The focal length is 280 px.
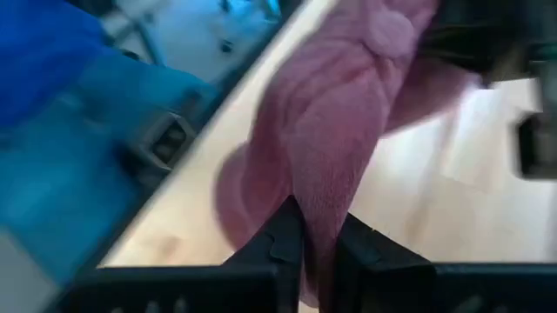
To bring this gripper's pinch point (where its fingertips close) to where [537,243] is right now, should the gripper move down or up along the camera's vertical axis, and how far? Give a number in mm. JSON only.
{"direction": "down", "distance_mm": 50}

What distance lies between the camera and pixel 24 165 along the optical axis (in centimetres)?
49.5

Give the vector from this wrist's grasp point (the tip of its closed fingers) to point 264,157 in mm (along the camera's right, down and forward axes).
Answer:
(-18, -18, 13)

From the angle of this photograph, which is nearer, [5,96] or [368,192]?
[368,192]

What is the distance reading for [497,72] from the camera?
12.5 centimetres

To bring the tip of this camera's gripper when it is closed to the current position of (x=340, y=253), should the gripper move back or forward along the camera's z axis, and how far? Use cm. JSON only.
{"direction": "back", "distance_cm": 3.7}

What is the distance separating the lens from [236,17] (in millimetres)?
1684

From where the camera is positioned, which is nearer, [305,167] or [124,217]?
[305,167]

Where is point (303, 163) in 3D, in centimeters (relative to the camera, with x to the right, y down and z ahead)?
(0.8, 0.3, 9.8)

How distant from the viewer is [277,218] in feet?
0.269

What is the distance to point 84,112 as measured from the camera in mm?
543

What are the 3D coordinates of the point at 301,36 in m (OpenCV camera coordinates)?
(0.027, -0.158, 0.372)

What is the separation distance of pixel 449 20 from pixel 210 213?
222 millimetres

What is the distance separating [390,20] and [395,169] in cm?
17.2

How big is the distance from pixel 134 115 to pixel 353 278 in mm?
599

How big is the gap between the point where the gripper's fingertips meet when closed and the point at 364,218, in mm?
150

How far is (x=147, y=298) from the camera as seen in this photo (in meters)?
0.035

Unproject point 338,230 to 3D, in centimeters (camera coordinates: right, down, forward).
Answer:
(1.5, 2.0, 7.6)

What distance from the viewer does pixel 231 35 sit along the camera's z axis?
161.3 centimetres

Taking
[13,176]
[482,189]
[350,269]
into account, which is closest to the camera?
[350,269]

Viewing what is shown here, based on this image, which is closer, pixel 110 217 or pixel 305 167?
pixel 305 167

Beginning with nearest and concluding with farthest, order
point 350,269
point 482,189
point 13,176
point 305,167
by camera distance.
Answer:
1. point 350,269
2. point 305,167
3. point 482,189
4. point 13,176

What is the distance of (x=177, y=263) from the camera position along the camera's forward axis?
0.777 ft

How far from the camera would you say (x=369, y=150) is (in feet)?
0.318

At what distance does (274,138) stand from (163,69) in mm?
611

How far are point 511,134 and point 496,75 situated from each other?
191mm

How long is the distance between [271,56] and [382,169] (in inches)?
7.86
